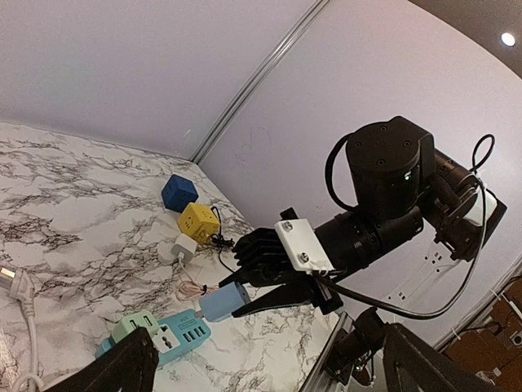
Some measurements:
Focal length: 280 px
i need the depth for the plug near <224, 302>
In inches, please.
Its depth is about 9.9 inches.
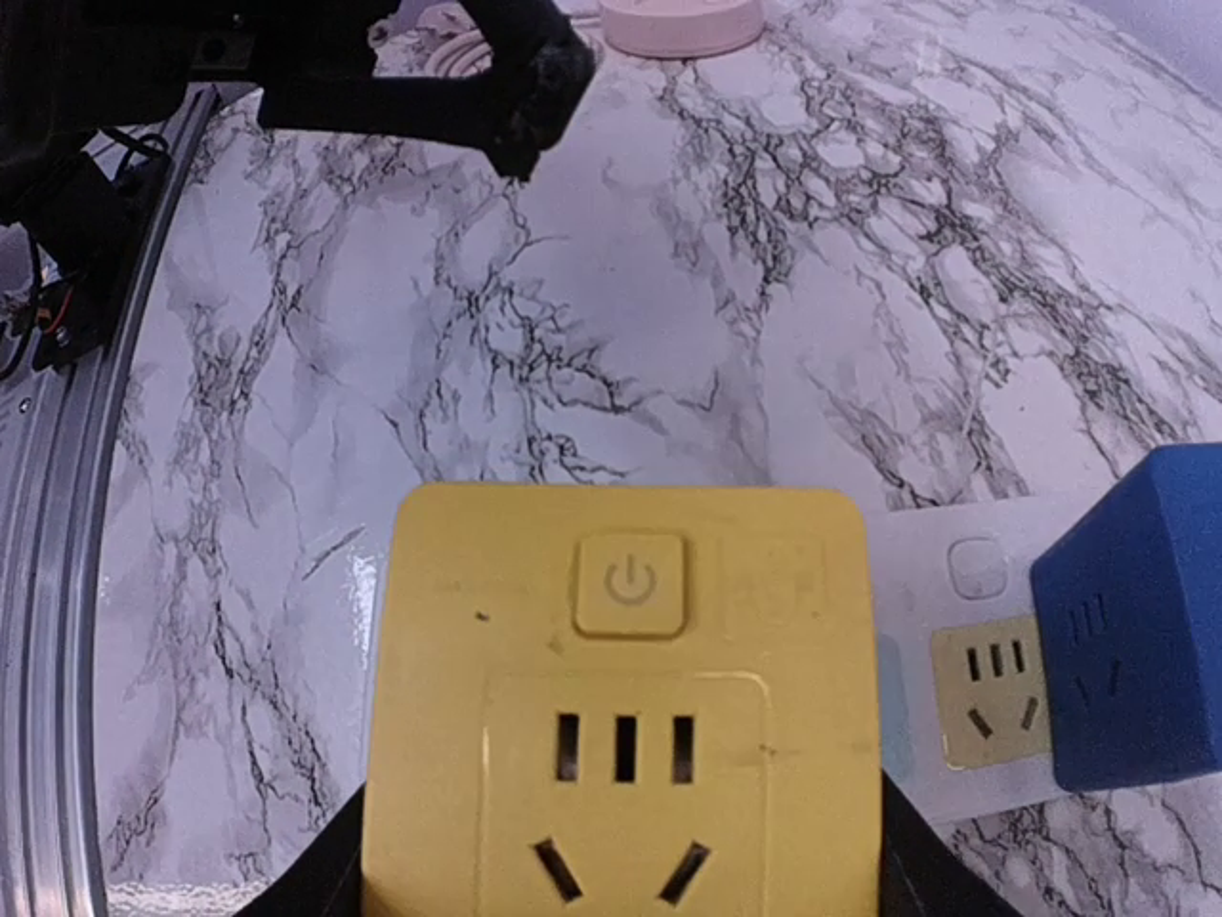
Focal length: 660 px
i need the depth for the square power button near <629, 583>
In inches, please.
Its depth is about 2.9 inches.
